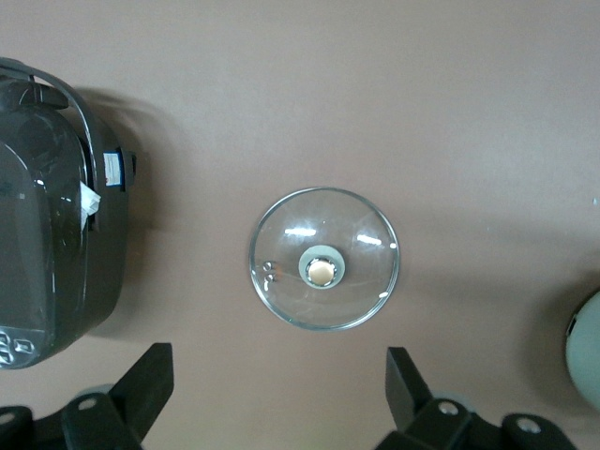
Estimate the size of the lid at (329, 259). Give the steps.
Real span ≈ 24.5 cm
Edges: (248, 259), (399, 259)
Apparent span = 399 - 248 = 151 px
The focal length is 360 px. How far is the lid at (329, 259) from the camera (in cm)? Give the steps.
Depth = focal length × real span / apparent span = 360 × 24.5 / 151 = 58.4 cm
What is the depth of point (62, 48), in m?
0.56
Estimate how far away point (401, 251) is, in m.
0.58
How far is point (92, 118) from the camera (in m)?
0.45
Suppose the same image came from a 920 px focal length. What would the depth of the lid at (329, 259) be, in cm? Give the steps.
Depth = focal length × real span / apparent span = 920 × 24.5 / 151 = 149.3 cm
